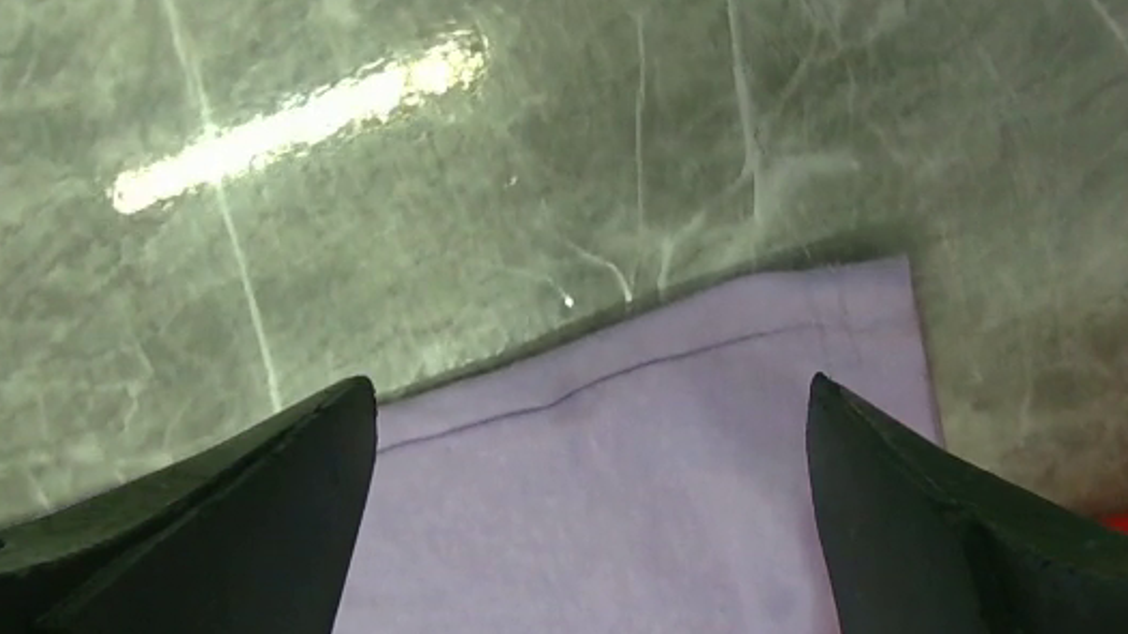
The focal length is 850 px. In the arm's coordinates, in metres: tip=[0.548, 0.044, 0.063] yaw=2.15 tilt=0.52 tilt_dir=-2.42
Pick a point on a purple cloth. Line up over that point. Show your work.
Purple cloth: at (587, 622)
Going straight down, the gripper lands at: (611, 305)
Offset right in the picture ≈ -0.008 m
Offset up in the picture ≈ -0.093 m
Picture right, in the arm's axes = (cos(yaw), sin(yaw)) = (cos(2.15), sin(2.15)) = (-0.547, 0.837)
Picture up, in the arm's axes = (-sin(yaw), cos(yaw)) = (-0.837, -0.547)
Move = offset right · picture right + offset up · picture up = -0.008 · (-0.547, 0.837) + (-0.093) · (-0.837, -0.547) = (0.082, 0.044) m
Target = tip + move = (0.548, 0.044) + (0.082, 0.044) = (0.630, 0.088) m
Distance to move = √(0.082² + 0.044²) = 0.093 m
Already lined up (within 0.02 m)? 0.093 ≥ 0.02, so no
